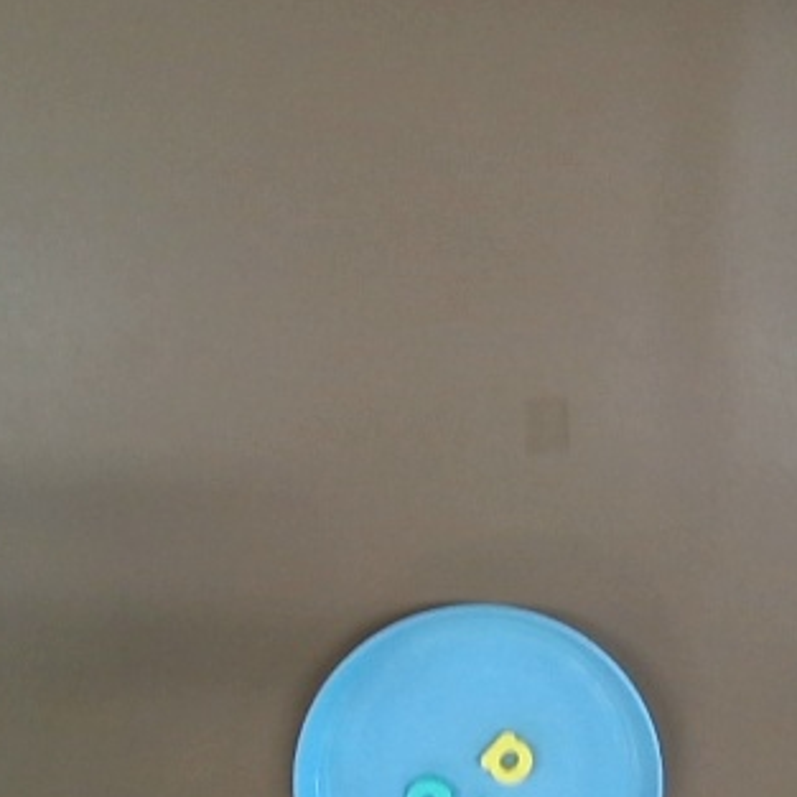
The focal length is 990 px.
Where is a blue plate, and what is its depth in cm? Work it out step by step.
Position in the image: (477, 765)
Edge pixels: (294, 784), (660, 784)
Size in the image = 660 − 294 = 366 px
True size ≈ 19.9 cm
Distance = focal length × true size ÷ size in the image = 990 × 19.9 ÷ 366 = 53.8 cm
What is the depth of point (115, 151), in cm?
52.6
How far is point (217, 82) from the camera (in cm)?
52.3
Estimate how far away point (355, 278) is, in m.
0.533
